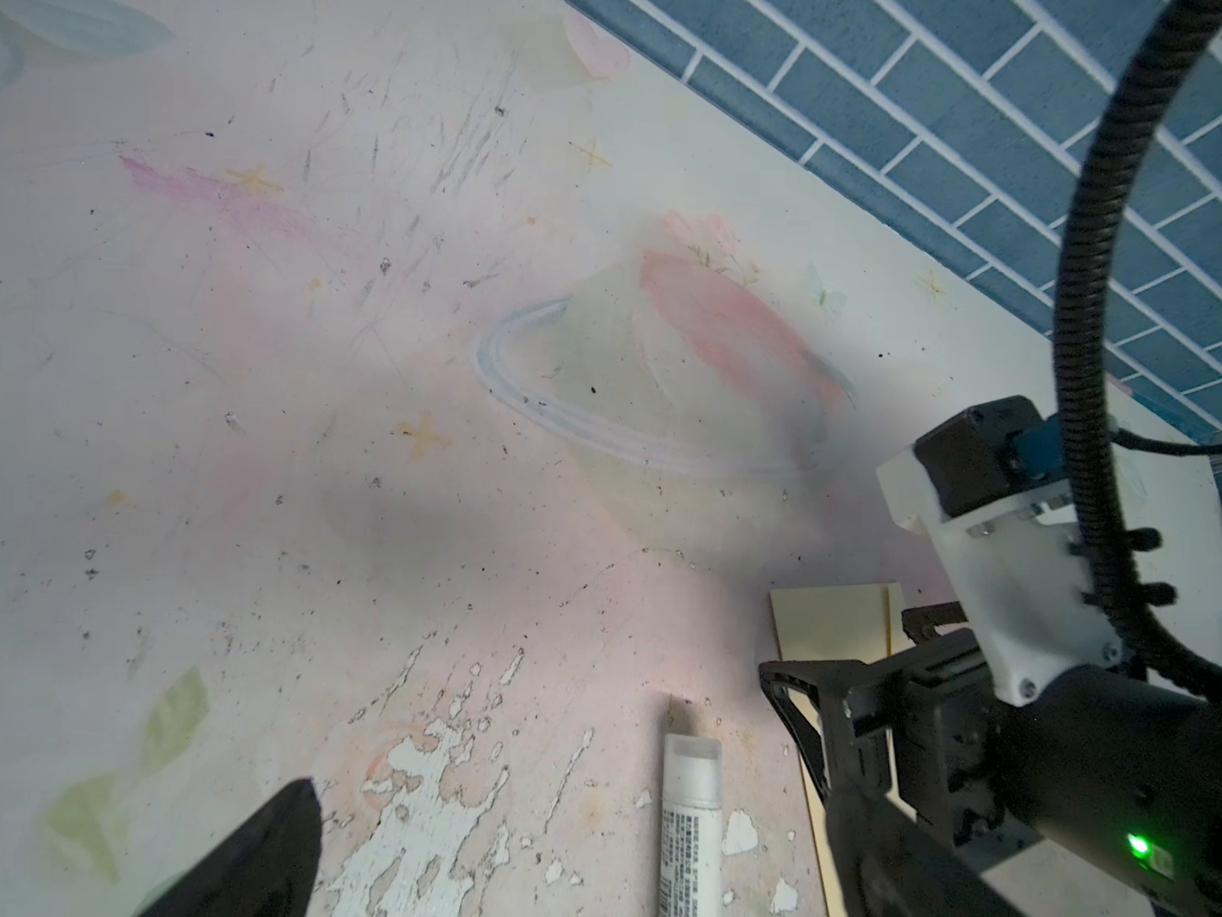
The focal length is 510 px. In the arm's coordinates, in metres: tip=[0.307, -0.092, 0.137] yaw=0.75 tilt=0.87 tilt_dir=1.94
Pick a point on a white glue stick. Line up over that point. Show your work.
White glue stick: at (693, 756)
Spot straight below the gripper: (431, 738)
Offset right in the picture: about 0.109 m
Offset up in the picture: about -0.010 m
Picture right, in the arm's axes = (cos(yaw), sin(yaw)) = (cos(0.75), sin(0.75)) = (0.732, 0.682)
Picture up, in the arm's axes = (-sin(yaw), cos(yaw)) = (-0.682, 0.732)
Move = offset right * picture right + offset up * picture up = 0.109 * (0.732, 0.682) + (-0.010) * (-0.682, 0.732) = (0.087, 0.067) m
New position = tip + move = (0.307, -0.092) + (0.087, 0.067) = (0.394, -0.025) m
Length of the move = sqrt(0.087^2 + 0.067^2) = 0.110 m
Lined up before moving (within 0.02 m)? 0.110 >= 0.02, so no
